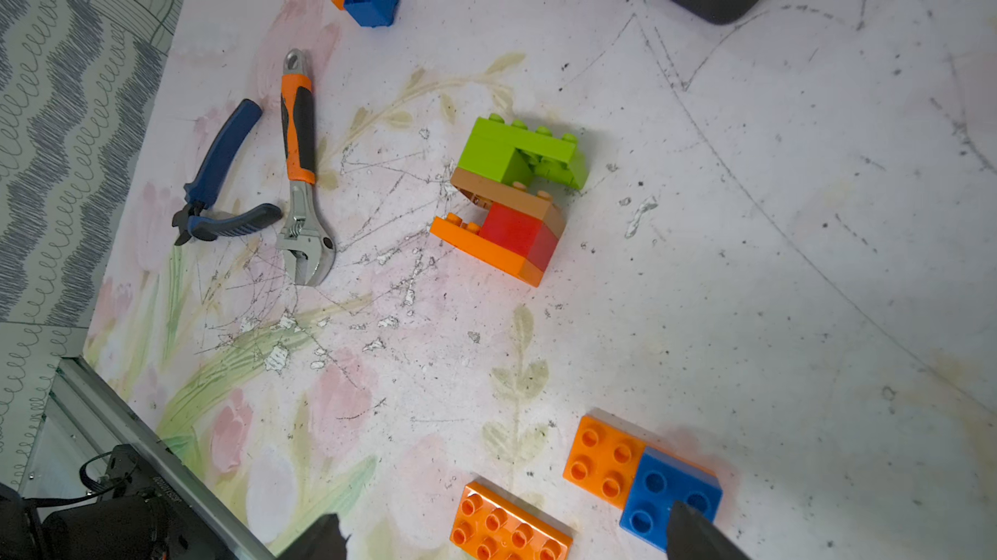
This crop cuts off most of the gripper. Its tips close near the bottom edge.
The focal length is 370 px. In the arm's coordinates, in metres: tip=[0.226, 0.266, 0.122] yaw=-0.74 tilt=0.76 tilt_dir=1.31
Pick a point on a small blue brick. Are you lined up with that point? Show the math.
Small blue brick: at (671, 481)
Going straight down, the gripper lands at: (583, 470)
Offset right in the image: about 0.040 m
Offset up in the image: about 0.001 m
Image right, in the arm's axes = (cos(yaw), sin(yaw)) = (cos(-0.74), sin(-0.74)) = (0.738, -0.674)
Image up, in the arm's axes = (-sin(yaw), cos(yaw)) = (0.674, 0.738)
Move = offset right * image right + offset up * image up = 0.040 * (0.738, -0.674) + 0.001 * (0.674, 0.738) = (0.030, -0.026) m
Target = tip + move = (0.226, 0.266) + (0.030, -0.026) = (0.256, 0.240) m
Distance to move = sqrt(0.030^2 + (-0.026)^2) = 0.040 m
Lined up (within 0.02 m)? 0.040 >= 0.02, so no
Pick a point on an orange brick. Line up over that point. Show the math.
Orange brick: at (503, 536)
Going straight down, the gripper lands at: (583, 470)
Offset right in the image: about -0.046 m
Offset up in the image: about -0.037 m
Image right, in the arm's axes = (cos(yaw), sin(yaw)) = (cos(-0.74), sin(-0.74)) = (0.738, -0.674)
Image up, in the arm's axes = (-sin(yaw), cos(yaw)) = (0.674, 0.738)
Move = offset right * image right + offset up * image up = -0.046 * (0.738, -0.674) + (-0.037) * (0.674, 0.738) = (-0.059, 0.004) m
Target = tip + move = (0.226, 0.266) + (-0.059, 0.004) = (0.167, 0.270) m
Distance to move = sqrt((-0.059)^2 + 0.004^2) = 0.059 m
Lined up to begin with (within 0.02 m)? 0.059 >= 0.02, so no
